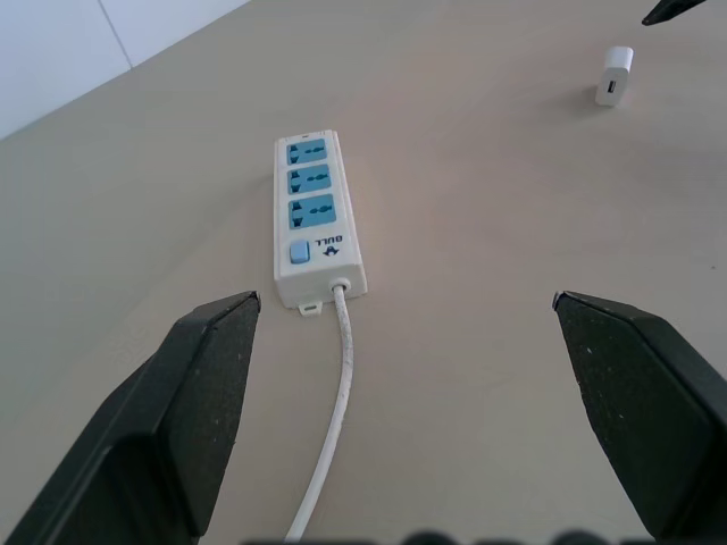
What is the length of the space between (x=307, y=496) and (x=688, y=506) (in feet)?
0.597

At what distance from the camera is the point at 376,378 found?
26.2cm

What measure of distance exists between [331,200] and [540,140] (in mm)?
216

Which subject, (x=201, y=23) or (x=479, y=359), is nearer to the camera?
(x=479, y=359)

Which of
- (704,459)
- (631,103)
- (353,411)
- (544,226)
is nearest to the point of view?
(704,459)

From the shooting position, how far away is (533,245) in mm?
318

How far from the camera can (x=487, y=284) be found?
11.80 inches

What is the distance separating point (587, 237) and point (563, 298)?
24.8 cm

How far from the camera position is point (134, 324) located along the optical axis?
31.1 centimetres

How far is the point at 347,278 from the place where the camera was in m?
0.288

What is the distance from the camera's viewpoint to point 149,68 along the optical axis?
660 mm

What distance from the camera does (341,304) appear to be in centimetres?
29.2

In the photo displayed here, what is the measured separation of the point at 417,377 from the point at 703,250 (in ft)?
0.702

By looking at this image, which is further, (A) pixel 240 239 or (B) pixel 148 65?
(B) pixel 148 65

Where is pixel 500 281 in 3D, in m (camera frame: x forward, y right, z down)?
(0.301, 0.091, 0.004)

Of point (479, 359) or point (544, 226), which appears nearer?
point (479, 359)

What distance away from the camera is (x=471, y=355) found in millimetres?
264

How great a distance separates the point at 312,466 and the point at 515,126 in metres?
0.354

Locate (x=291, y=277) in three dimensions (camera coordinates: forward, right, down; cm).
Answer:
(27.8, -4.5, 0.2)

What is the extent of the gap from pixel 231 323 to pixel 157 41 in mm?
735

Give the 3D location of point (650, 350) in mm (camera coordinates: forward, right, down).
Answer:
(69, 45, 12)

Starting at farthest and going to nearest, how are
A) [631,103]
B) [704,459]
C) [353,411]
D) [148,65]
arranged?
[148,65] > [631,103] > [353,411] > [704,459]

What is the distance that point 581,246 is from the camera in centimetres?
31.3
